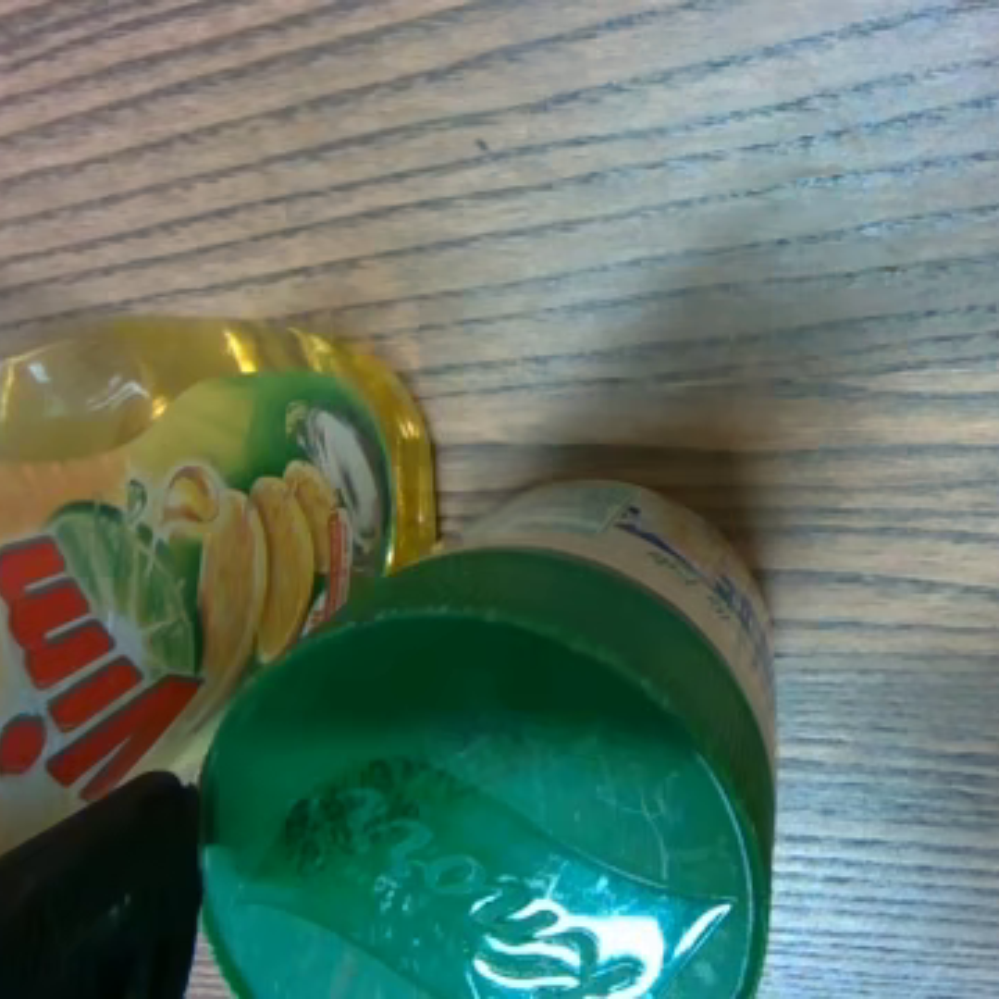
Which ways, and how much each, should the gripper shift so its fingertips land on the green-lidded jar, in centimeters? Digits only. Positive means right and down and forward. [-1.5, -0.4, +0.3]
